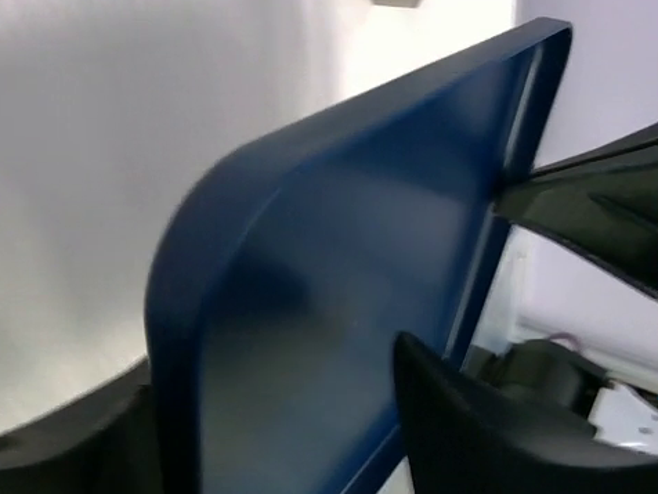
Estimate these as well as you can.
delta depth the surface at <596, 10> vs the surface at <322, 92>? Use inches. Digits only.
10.1
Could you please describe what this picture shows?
A close-up view shows a dark blue, shallow object with a raised rim and a rounded corner, with dark gripper parts around it and a pale surface behind.
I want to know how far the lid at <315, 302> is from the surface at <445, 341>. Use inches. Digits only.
6.1
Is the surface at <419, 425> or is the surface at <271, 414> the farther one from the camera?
surface at <271, 414>
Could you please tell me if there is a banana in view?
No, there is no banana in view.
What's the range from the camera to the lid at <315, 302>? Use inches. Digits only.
5.5
